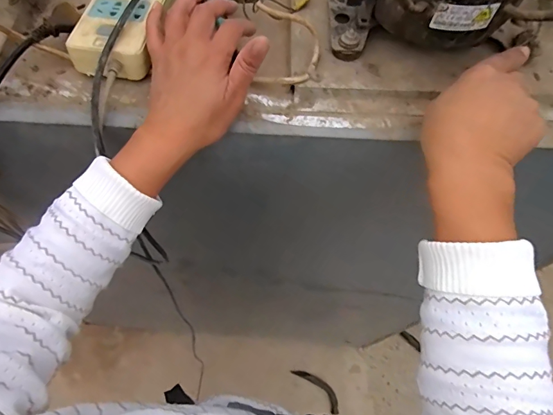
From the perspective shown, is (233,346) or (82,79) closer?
(82,79)

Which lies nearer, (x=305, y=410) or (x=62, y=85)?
(x=62, y=85)

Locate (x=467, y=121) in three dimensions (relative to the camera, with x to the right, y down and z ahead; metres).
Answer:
(0.141, -0.065, 0.309)

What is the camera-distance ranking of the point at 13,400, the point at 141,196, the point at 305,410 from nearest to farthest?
the point at 13,400, the point at 141,196, the point at 305,410

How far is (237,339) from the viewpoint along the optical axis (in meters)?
1.743

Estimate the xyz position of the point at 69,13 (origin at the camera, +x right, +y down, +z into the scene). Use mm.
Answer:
(-217, -202, 386)

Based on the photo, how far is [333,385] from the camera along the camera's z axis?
1807 millimetres

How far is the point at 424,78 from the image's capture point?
398 millimetres

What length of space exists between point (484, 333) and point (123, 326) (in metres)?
1.665

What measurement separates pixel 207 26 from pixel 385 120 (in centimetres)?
19.0

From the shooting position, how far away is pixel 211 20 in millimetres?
356

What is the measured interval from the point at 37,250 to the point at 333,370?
5.562 ft

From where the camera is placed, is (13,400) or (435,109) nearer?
(13,400)

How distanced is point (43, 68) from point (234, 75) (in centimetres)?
22.2

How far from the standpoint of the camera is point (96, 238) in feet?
1.091

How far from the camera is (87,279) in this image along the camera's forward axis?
33.7 centimetres

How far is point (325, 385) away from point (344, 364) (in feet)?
0.553

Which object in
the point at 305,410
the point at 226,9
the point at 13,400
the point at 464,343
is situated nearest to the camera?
the point at 13,400

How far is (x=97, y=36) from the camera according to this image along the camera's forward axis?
1.196 ft

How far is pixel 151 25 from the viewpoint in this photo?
1.172ft

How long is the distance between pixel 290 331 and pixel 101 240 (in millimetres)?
1565

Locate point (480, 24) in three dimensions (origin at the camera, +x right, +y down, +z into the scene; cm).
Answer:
(17.1, -15.7, 34.7)

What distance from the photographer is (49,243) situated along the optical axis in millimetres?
324
